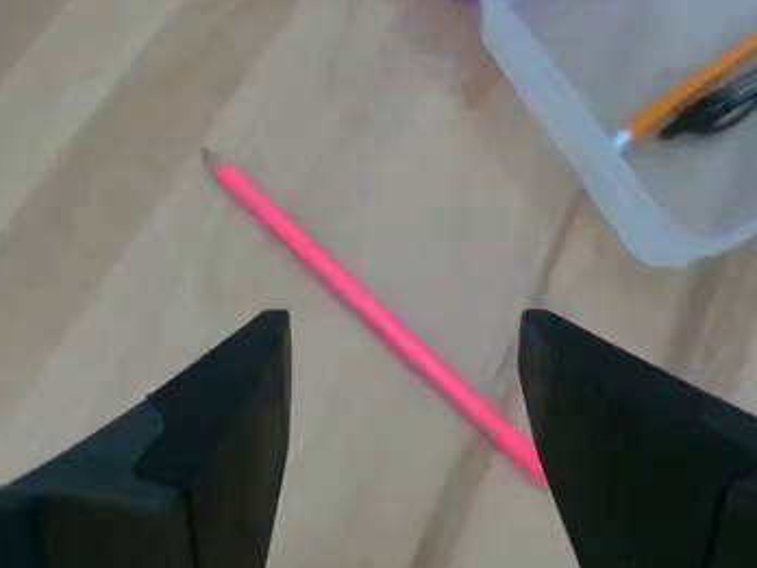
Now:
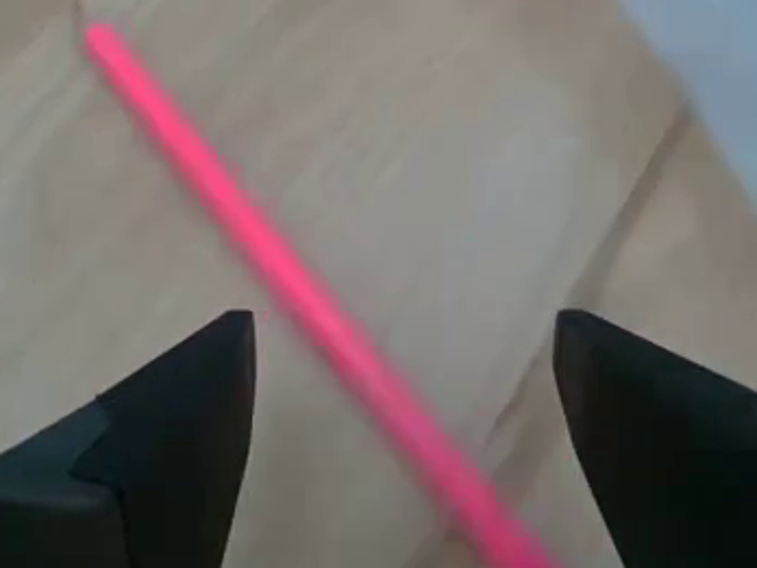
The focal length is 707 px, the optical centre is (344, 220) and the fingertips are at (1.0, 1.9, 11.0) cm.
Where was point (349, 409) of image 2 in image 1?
[412, 377]
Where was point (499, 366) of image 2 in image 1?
[492, 344]
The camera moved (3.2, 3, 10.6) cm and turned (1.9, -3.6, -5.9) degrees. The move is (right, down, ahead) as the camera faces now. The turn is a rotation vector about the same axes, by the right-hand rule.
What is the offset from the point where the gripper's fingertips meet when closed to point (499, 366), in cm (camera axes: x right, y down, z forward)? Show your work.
Match in image 1: (492, 344)
Lens distortion: small, but the parallax is too slight for a reliable depth
Depth ≈ 12.8 cm
Right of the camera = (x - centre x) * depth / focal length = (499 - 344) * 12.8 / 707 = 2.8 cm
Down from the camera = (y - centre y) * depth / focal length = (366 - 220) * 12.8 / 707 = 2.6 cm
From the fingertips = (right, down, depth) - fingertips = (2.8, 2.6, 12.8) - (1.0, 1.9, 11.0) = (1.8, 0.7, 1.8) cm
Between the fingers? maybe
